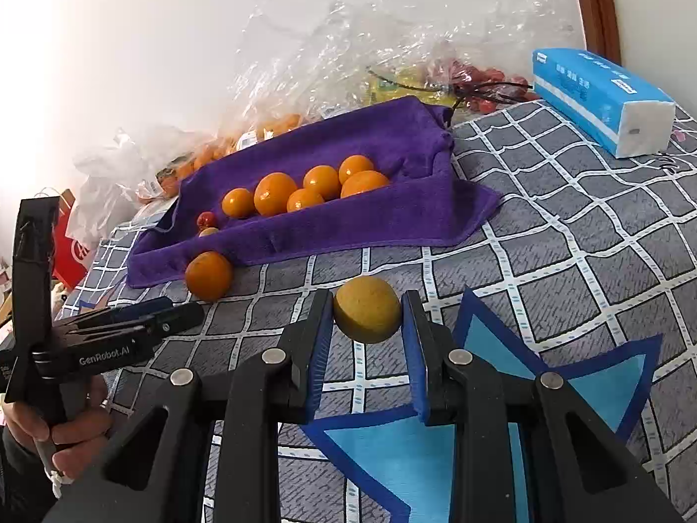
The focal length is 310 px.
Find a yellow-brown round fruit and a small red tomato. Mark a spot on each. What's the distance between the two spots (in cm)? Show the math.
Yellow-brown round fruit: at (367, 309), depth ≈ 10.6 cm
Small red tomato: at (206, 219), depth ≈ 30.0 cm
Offset across the image ≈ 17.8 cm
Depth offset = 30.0 - 10.6 = 19.4 cm
Straight-line distance = √(offset across the image² + depth offset²) = √(17.8² + 19.4²) = 26.3 cm
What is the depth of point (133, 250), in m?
0.268
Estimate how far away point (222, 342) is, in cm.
18.2
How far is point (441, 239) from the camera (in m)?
0.192
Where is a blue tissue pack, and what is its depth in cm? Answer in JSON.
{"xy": [604, 97], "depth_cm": 18.1}
